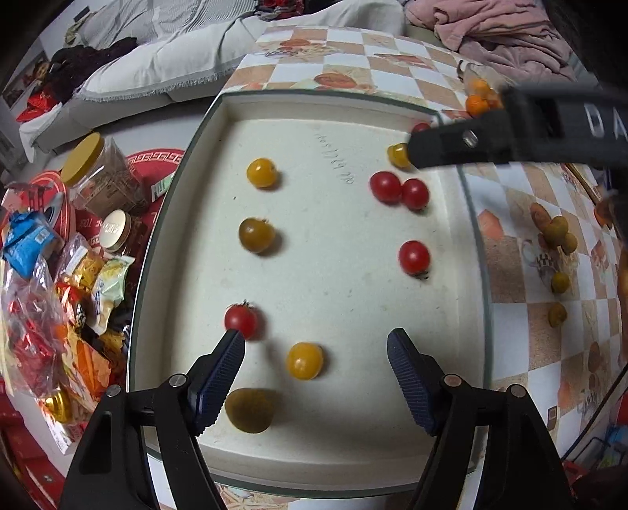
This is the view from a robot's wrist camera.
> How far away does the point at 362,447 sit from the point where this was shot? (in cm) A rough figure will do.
Somewhere near 12 cm.
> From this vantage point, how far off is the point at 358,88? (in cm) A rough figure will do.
Around 23 cm.
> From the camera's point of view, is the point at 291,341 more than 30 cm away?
no
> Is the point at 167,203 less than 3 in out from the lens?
no
